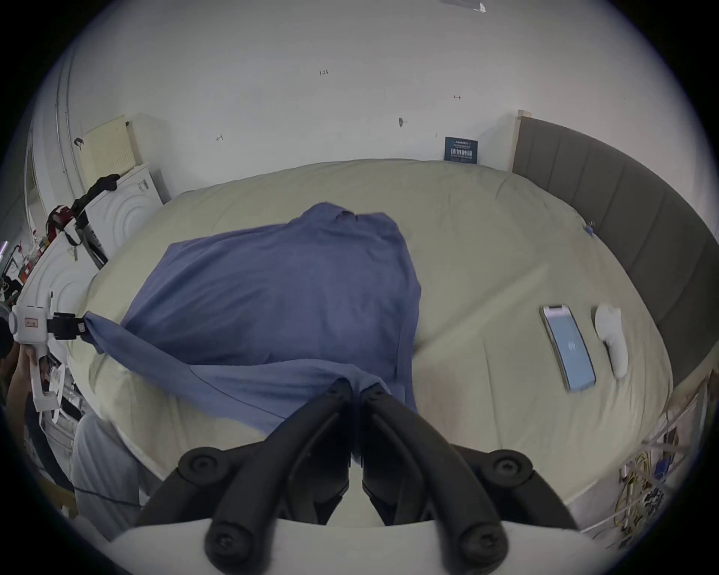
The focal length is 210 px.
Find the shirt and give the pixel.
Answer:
(273, 279)

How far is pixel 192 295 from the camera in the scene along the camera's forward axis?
325 millimetres

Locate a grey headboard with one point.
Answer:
(623, 219)

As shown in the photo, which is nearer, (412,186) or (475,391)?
(475,391)

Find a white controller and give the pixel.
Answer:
(613, 338)

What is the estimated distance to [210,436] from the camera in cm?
17.0

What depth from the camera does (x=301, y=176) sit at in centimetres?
72.7

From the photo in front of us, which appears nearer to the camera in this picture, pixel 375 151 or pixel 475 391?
pixel 475 391

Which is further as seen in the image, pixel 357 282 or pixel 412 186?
pixel 412 186

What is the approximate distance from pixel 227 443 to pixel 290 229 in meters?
0.381

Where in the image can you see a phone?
(570, 346)

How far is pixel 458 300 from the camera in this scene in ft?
0.925

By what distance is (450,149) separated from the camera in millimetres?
849

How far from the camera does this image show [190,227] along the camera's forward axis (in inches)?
21.64

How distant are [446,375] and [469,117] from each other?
1.127 metres

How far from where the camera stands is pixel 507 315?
10.12 inches

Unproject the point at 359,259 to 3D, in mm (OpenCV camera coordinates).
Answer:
(0, -46, 342)

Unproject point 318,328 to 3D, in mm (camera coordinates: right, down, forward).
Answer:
(-52, 52, 265)

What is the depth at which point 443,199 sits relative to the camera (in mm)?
498

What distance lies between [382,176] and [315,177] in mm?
245

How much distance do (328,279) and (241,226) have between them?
339 mm
